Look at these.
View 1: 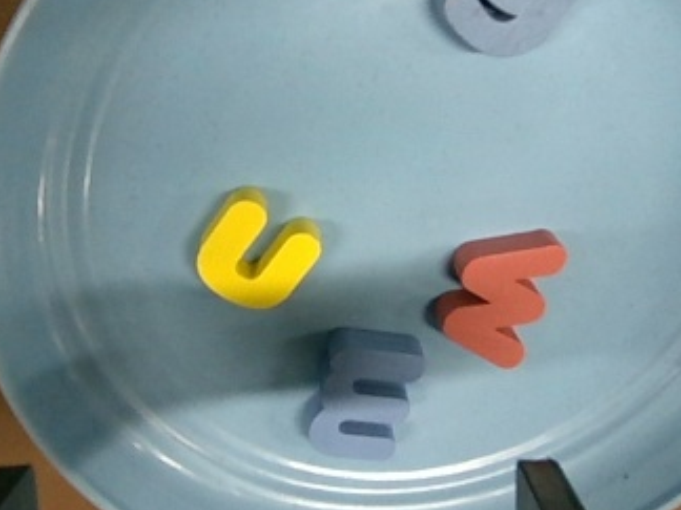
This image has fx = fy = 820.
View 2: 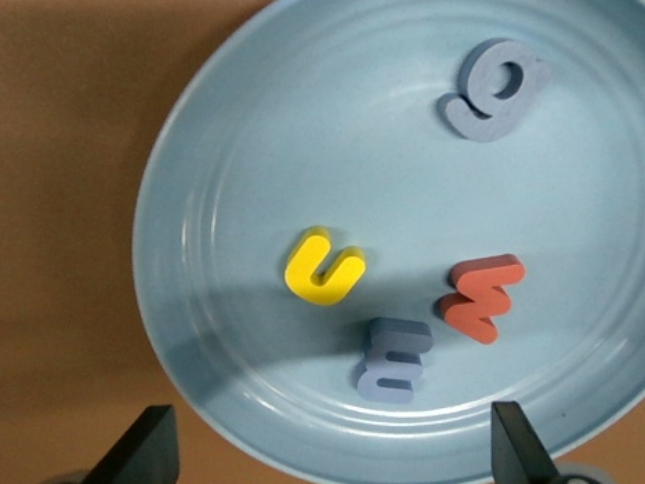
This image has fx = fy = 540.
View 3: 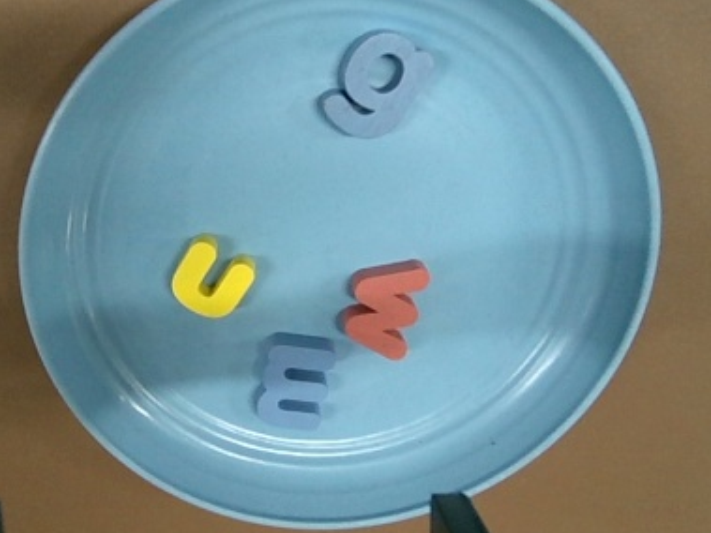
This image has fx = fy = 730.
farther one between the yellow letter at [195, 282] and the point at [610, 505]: The point at [610, 505].
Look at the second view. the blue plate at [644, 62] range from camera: 15 cm.
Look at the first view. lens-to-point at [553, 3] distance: 16 cm.
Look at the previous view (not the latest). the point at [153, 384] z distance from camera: 22 cm.
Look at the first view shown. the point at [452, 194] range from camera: 19 cm.
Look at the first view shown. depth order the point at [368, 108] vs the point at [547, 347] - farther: The point at [547, 347].
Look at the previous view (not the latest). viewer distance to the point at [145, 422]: 14 cm.
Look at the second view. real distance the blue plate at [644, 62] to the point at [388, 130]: 8 cm.
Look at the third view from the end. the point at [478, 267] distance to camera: 19 cm.
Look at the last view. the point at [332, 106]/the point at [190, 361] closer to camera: The point at [332, 106].
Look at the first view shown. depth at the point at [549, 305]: 21 cm.
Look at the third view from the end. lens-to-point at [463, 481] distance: 23 cm.
